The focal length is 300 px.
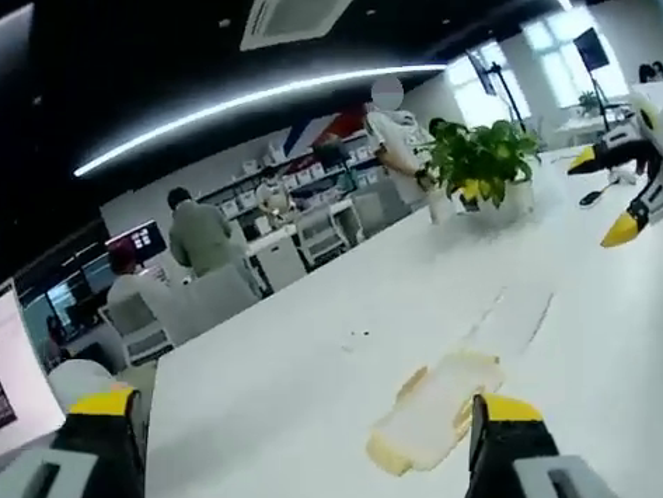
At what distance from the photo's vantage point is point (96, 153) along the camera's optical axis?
2.894 meters

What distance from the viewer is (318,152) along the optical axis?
446.3 cm

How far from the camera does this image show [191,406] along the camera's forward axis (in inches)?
20.75

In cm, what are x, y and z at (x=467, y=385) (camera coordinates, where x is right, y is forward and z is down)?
(18.2, 32.9, 17.5)

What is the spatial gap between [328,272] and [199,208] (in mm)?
1765

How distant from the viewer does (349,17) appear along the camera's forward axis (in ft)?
8.670

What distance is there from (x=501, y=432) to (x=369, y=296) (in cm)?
67.7

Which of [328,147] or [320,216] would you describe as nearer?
[320,216]

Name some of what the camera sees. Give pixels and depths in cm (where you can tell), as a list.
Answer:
- white table (271, 429): 39.1 cm
- clear plastic food container (436, 404)

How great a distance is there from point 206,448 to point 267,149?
19.761 feet

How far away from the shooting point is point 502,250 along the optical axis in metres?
0.638

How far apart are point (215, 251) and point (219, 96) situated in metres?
2.410

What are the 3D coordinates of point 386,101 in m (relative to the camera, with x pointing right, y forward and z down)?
(0.352, 1.656, -0.912)

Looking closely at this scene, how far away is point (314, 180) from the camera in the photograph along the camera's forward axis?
5969mm

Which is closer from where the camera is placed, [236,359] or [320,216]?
[236,359]

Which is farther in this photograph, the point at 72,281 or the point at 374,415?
the point at 72,281

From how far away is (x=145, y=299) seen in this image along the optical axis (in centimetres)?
183.0

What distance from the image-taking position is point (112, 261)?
1944 millimetres
